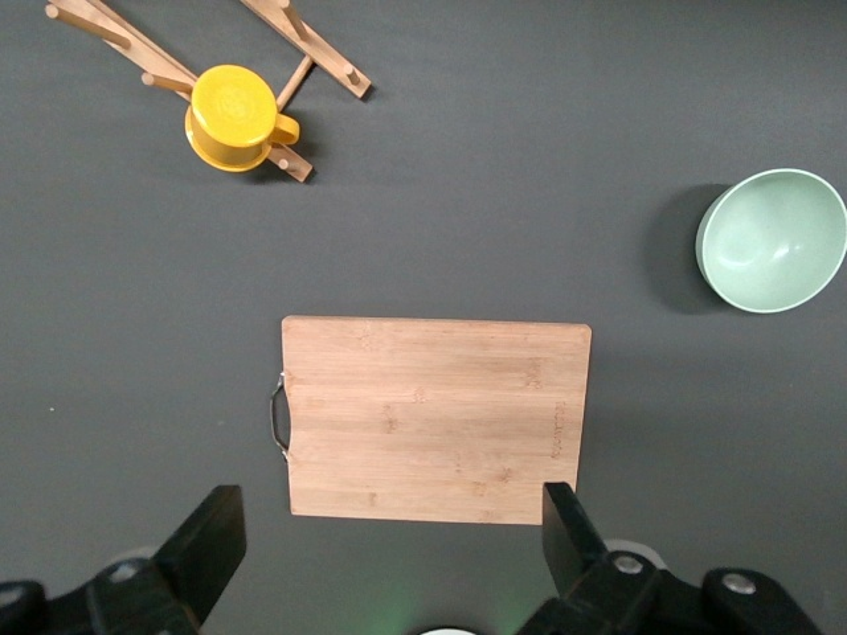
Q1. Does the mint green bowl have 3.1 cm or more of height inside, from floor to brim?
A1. yes

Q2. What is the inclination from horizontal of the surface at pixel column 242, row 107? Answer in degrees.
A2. 26 deg

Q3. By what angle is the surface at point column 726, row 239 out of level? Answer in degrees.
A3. 5 deg

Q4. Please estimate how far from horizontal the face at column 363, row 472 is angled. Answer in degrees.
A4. 0 deg

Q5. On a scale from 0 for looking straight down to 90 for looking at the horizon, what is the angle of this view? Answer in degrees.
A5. 12 deg

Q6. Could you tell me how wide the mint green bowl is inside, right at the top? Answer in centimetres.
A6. 12.5 cm

